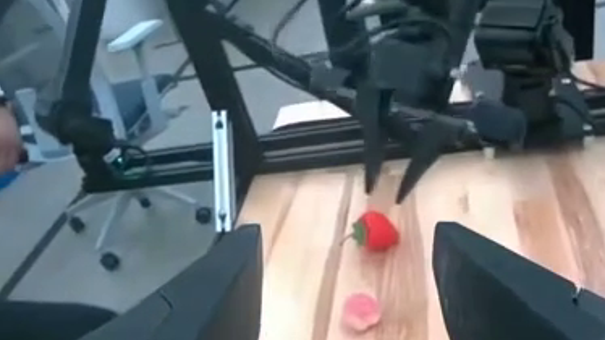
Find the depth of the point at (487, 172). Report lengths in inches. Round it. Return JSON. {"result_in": 24}
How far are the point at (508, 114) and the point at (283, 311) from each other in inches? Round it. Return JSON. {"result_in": 11}
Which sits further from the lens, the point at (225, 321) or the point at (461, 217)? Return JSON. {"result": "point at (461, 217)"}
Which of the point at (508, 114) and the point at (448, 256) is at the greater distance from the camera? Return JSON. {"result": "point at (508, 114)"}
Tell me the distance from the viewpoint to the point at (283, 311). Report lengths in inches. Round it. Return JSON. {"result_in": 21}
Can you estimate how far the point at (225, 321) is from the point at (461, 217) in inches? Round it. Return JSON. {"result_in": 20}
